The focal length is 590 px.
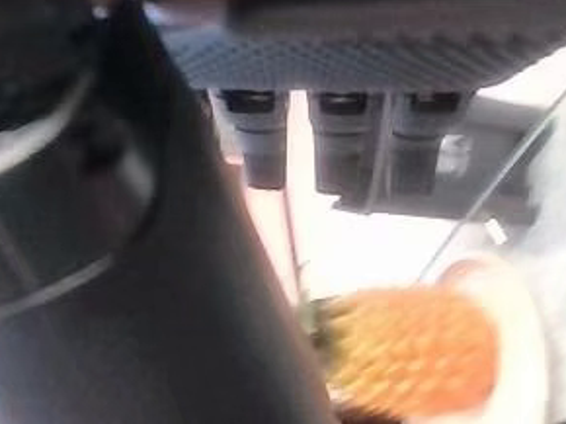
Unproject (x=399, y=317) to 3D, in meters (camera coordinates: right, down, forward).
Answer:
(0.087, 0.078, 0.434)

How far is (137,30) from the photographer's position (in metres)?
0.060

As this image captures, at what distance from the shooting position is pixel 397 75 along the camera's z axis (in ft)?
0.261

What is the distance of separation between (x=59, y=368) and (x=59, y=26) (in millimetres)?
35

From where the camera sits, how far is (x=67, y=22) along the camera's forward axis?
0.176 feet

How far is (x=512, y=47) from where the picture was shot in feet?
0.224

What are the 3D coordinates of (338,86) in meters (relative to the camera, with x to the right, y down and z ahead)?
(0.008, -0.018, 0.086)

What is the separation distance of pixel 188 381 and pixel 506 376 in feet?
1.295

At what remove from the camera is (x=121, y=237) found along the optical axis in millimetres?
61

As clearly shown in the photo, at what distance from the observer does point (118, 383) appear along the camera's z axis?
0.219 ft

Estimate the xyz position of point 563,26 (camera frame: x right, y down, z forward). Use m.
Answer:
(0.029, -0.019, 0.060)

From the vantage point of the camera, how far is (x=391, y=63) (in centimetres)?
7.6

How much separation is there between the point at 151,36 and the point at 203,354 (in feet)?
0.120

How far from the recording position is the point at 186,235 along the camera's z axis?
0.215 ft

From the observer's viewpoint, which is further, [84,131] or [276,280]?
[276,280]

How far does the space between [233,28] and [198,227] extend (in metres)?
0.022

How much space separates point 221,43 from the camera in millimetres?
74

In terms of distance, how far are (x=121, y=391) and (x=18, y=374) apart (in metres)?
0.011

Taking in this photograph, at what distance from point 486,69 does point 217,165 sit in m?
0.037
